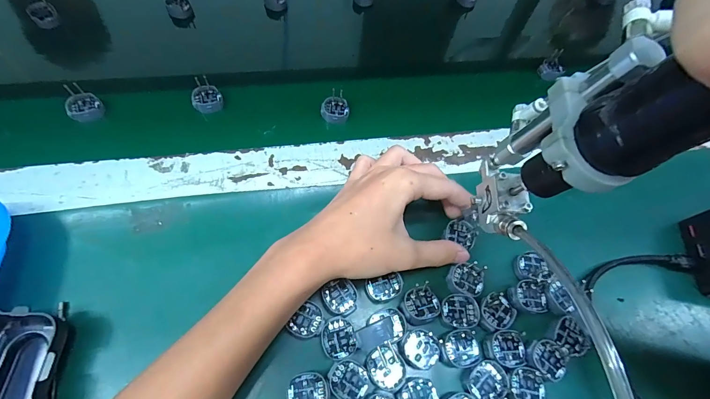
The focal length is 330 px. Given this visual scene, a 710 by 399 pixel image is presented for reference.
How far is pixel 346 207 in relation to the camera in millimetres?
229

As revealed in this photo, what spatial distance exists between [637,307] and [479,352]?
0.149m

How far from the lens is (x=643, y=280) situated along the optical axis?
11.23 inches

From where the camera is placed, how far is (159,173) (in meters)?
0.293

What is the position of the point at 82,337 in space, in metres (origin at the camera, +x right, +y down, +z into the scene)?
(-0.192, 0.097, 0.232)

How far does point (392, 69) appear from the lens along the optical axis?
81.7 cm

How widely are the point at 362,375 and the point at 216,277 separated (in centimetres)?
13.4

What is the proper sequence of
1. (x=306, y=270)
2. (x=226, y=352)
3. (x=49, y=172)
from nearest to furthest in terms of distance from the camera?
(x=226, y=352) < (x=306, y=270) < (x=49, y=172)

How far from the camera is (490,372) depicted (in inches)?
9.25

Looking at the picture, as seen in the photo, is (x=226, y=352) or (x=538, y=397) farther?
(x=538, y=397)

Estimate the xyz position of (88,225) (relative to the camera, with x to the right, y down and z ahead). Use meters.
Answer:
(-0.213, 0.021, 0.264)

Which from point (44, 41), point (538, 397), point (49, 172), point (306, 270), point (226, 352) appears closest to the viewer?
point (226, 352)

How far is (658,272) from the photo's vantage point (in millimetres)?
290

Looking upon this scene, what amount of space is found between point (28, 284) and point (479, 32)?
1.083m

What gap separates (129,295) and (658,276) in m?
0.436

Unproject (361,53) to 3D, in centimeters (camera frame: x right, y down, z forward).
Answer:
(1.6, -34.3, 77.5)

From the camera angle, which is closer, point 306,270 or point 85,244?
point 306,270

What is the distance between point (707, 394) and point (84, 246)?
489 mm

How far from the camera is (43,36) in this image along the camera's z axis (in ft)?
2.856

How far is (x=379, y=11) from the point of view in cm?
67.2

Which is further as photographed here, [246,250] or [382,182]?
[246,250]

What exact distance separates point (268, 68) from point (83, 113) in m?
0.918

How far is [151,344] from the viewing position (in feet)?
0.782
